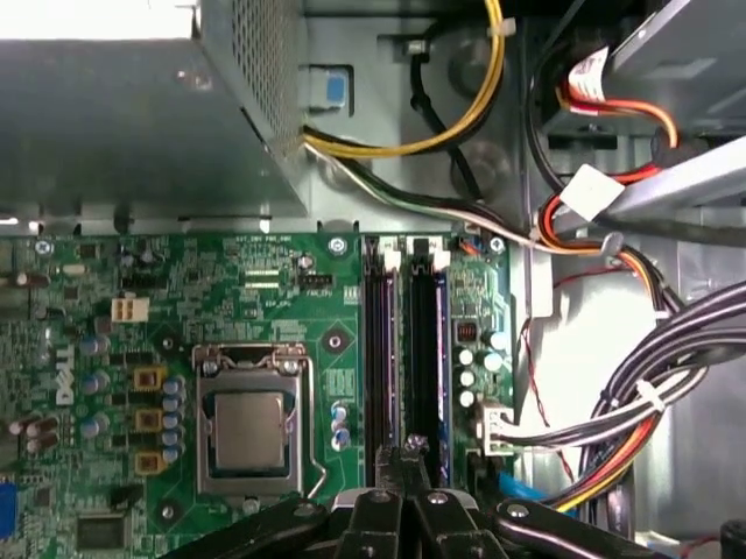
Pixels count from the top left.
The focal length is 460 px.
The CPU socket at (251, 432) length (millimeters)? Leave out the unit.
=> 65
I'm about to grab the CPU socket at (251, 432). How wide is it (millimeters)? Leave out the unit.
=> 45
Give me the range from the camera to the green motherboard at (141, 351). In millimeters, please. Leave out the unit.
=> 206
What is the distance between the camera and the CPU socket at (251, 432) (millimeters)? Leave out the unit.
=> 200
